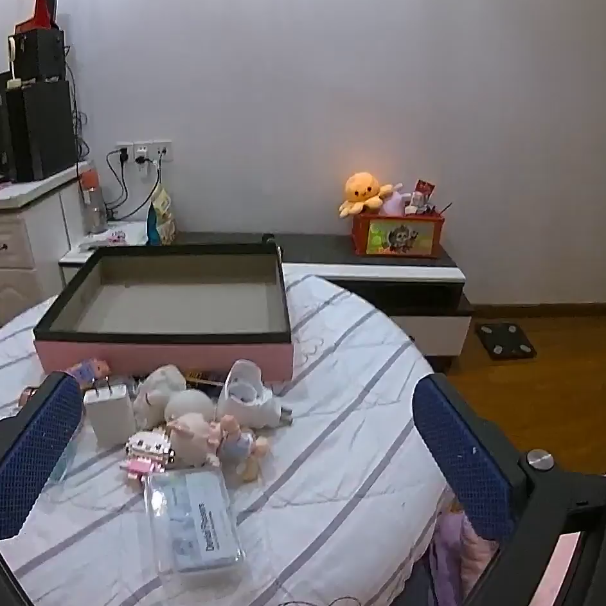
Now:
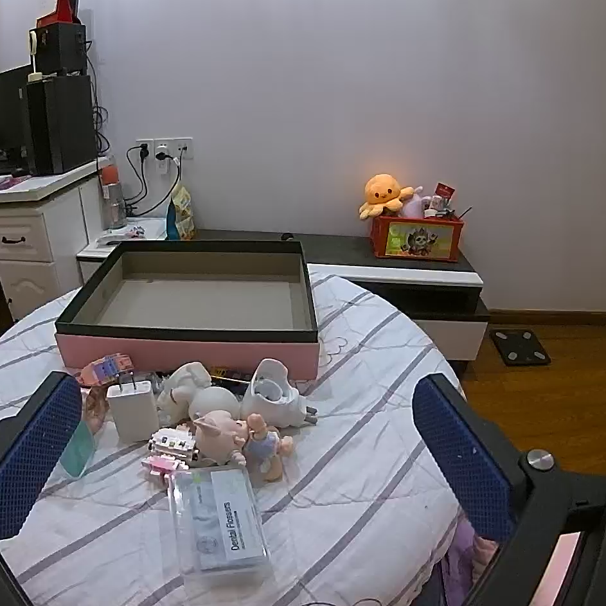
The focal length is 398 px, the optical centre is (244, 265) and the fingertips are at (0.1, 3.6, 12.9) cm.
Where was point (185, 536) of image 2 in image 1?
[161, 537]
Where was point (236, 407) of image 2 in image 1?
[211, 409]
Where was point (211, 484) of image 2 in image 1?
[186, 486]
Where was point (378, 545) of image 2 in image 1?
[355, 543]
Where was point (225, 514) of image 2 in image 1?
[200, 515]
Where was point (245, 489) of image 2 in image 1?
[219, 490]
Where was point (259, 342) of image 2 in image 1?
[235, 344]
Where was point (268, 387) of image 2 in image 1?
[242, 389]
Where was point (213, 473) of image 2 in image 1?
[187, 475]
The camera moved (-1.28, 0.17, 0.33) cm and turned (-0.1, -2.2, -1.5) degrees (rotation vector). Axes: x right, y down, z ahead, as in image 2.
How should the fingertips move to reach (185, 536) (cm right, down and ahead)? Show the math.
In image 1: (161, 537)
Lens distortion: too large to triangulate
Depth by eye ≈ 21.8 cm
Right of the camera ≈ -4.0 cm
Down from the camera ≈ 18.0 cm
From the fingertips = (right, down, depth) - fingertips = (-4.0, 18.0, 21.8) - (0.1, 3.6, 12.9) = (-4.1, 14.4, 8.9) cm
Between the fingers? no
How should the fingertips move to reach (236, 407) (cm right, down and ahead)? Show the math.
In image 1: (211, 409)
Lens distortion: too large to triangulate
Depth by eye ≈ 32.6 cm
Right of the camera ≈ -0.7 cm
Down from the camera ≈ 12.2 cm
From the fingertips = (right, down, depth) - fingertips = (-0.7, 12.2, 32.6) - (0.1, 3.6, 12.9) = (-0.8, 8.6, 19.7) cm
Between the fingers? no
